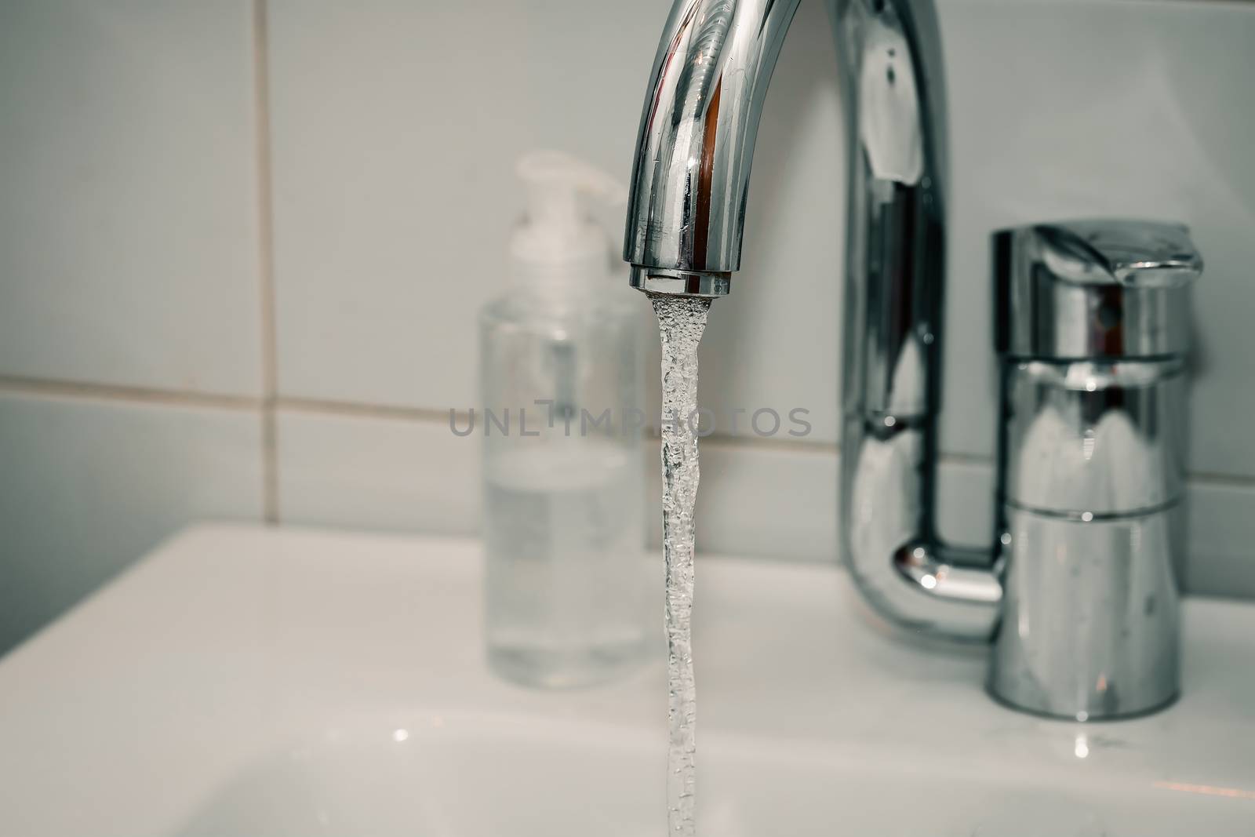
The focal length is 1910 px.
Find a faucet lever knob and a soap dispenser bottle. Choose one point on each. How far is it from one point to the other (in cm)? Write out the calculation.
Faucet lever knob: at (1095, 290), depth ≈ 49.0 cm
Soap dispenser bottle: at (562, 442), depth ≈ 56.8 cm
Difference in the image plane ≈ 14.4 cm
Depth difference = 56.8 - 49.0 = 7.8 cm
Distance = √(difference in the image plane² + depth difference²) = √(14.4² + 7.8²) = 16.4 cm
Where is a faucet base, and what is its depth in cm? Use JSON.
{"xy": [1089, 616], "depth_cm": 51.3}
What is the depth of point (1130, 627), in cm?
51.5
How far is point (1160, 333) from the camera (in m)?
0.497
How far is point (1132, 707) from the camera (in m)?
0.526
